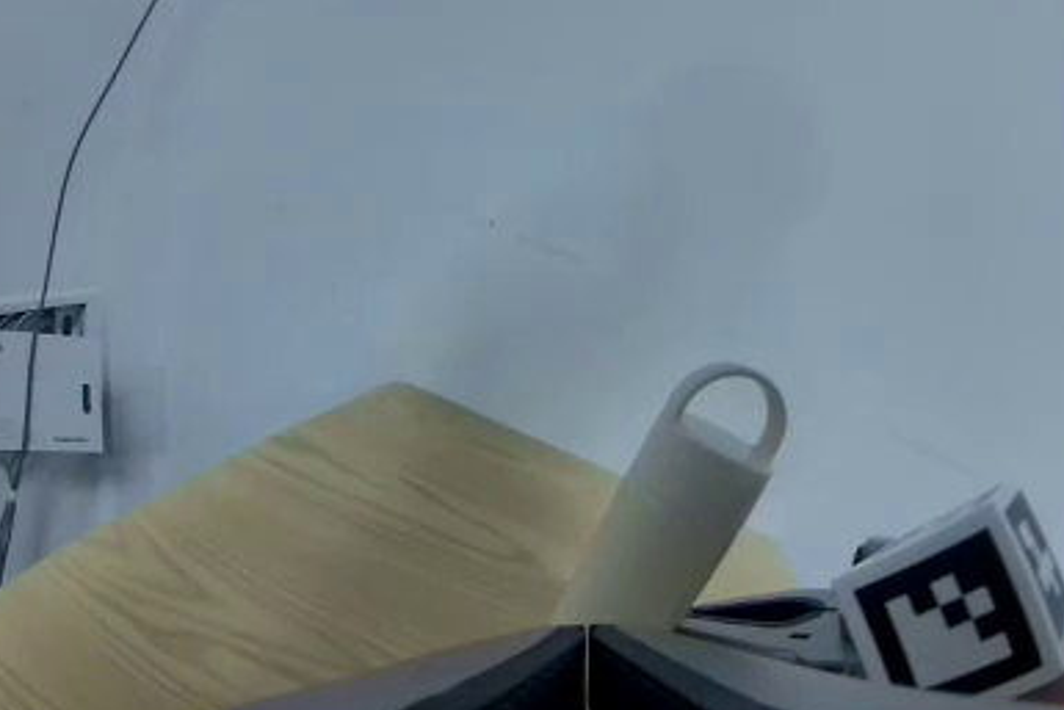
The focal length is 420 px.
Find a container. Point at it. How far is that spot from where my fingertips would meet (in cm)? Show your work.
Where the fingertips would meet: at (605, 606), depth ≈ 11.0 cm
Container: at (678, 512), depth ≈ 16.8 cm
Forward = object depth − fingertip depth = 16.8 − 11.0 = 5.8 cm
Right of the fingertips ≈ 3.4 cm
Down from the fingertips ≈ -1.3 cm
Distance = √(forward² + right² + down²) = √(5.8² + 3.4² + (-1.3)²) = 6.8 cm
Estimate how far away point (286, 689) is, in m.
0.15
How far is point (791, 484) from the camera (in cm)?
57.5
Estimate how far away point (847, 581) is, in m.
0.13
